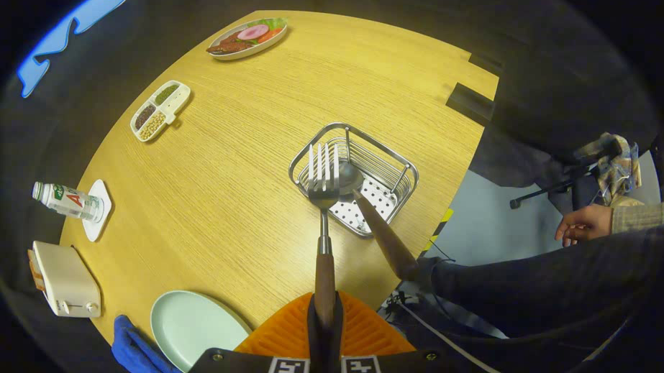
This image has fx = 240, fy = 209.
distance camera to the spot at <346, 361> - 5.8 cm.
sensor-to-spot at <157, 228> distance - 29.8 cm.
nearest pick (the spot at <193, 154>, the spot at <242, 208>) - The spot at <242, 208>.
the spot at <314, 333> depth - 8.4 cm.
